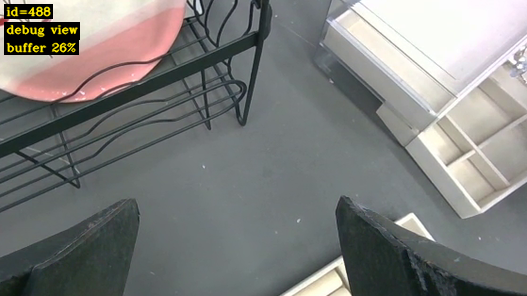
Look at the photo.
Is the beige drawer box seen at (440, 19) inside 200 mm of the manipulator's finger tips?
No.
